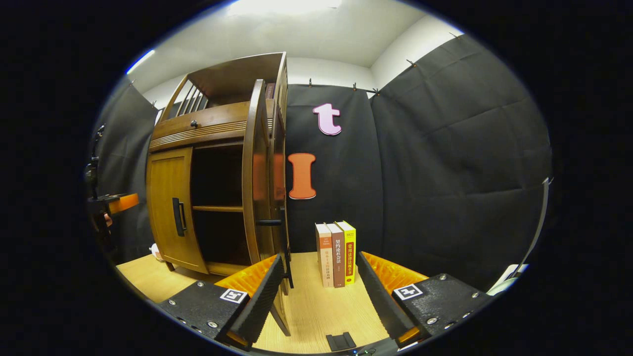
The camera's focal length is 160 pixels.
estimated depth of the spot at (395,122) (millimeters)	929
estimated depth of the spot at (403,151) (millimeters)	884
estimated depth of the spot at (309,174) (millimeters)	997
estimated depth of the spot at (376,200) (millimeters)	1025
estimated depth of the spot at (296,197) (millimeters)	974
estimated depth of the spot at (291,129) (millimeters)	1011
